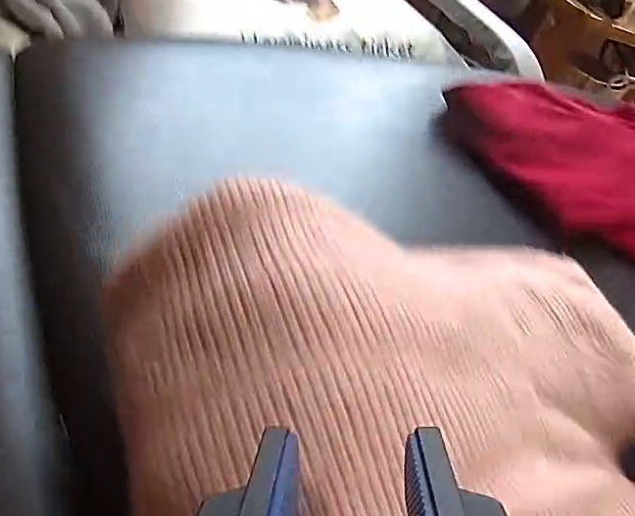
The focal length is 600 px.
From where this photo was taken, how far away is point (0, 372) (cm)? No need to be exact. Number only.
23
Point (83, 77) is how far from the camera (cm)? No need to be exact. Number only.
40
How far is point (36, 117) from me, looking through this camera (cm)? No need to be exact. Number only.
35
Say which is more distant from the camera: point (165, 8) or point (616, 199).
point (165, 8)
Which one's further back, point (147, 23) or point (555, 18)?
point (555, 18)
